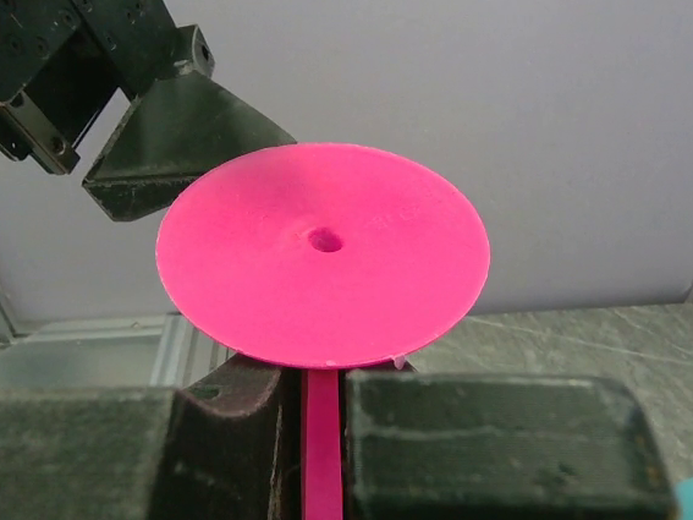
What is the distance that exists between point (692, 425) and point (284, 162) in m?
0.65

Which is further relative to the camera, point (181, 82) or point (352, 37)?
point (352, 37)

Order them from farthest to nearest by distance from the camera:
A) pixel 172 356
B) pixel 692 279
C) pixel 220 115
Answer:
pixel 692 279, pixel 172 356, pixel 220 115

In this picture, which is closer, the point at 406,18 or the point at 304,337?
the point at 304,337

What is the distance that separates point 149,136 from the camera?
17.0 centimetres

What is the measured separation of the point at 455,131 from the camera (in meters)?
0.56

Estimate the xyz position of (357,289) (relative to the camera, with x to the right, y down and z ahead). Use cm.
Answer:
(0.2, 0.6, 10.0)

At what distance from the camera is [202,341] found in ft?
2.11

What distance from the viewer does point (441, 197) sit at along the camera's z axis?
0.397ft

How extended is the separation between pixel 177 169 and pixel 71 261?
0.54 m

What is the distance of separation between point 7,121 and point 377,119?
433 millimetres

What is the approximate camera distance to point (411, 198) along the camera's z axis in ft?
0.40

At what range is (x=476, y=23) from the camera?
0.49 meters

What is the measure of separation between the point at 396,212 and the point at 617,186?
62.5cm

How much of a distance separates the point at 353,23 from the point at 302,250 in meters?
0.44

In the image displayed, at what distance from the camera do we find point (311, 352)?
8.8 cm

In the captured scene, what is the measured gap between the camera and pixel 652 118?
0.57 metres

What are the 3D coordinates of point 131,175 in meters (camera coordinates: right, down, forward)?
(-0.072, -0.028, 0.159)

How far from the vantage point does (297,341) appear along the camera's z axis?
0.09 meters

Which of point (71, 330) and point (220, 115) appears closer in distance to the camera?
point (220, 115)

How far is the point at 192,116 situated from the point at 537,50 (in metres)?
0.46

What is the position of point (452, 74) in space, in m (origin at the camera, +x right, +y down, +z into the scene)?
(0.116, -0.203, 0.518)

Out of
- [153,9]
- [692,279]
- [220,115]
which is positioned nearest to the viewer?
[220,115]
